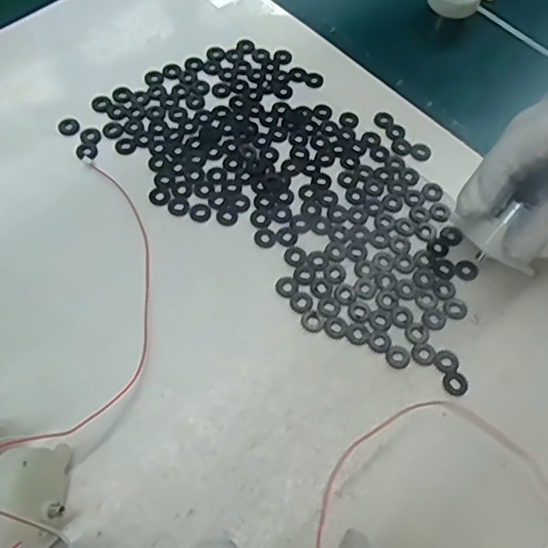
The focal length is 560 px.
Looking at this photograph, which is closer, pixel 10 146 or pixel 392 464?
pixel 392 464

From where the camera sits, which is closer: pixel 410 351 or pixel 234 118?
pixel 410 351

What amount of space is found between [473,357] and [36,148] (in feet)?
0.784

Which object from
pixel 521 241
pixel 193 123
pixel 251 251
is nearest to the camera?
pixel 521 241

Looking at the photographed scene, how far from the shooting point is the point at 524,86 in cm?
33.1

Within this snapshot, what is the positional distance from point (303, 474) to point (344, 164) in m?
0.158

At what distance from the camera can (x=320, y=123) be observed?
1.010 feet

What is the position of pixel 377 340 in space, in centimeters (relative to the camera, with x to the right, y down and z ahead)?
(4.7, 3.0, 25.2)

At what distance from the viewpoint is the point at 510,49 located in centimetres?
34.8

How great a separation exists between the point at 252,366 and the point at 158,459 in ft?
0.178

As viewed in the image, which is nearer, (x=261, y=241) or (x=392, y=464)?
(x=392, y=464)

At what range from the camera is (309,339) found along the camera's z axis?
252 millimetres

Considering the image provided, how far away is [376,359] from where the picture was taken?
0.249 metres

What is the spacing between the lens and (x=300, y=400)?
0.240 m

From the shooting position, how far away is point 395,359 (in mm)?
249

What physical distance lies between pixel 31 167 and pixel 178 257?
0.305ft

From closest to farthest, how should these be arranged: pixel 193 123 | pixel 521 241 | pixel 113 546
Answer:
pixel 113 546, pixel 521 241, pixel 193 123

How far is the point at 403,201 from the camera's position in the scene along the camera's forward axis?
0.288 meters

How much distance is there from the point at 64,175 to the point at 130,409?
127 millimetres

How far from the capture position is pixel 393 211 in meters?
0.284

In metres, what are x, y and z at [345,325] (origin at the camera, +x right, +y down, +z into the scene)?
(0.033, 0.023, 0.255)

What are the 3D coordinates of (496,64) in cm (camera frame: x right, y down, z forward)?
(13.7, -12.9, 34.4)

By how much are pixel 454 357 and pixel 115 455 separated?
0.493ft
